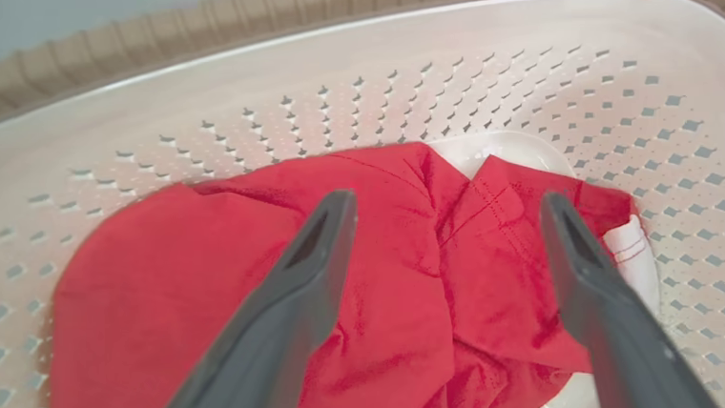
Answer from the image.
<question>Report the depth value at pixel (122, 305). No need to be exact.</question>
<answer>20cm.</answer>
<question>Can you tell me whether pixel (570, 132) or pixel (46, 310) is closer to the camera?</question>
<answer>Pixel (46, 310).</answer>
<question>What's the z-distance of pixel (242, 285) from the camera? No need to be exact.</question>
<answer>21cm.</answer>
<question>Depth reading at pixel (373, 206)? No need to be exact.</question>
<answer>23cm.</answer>
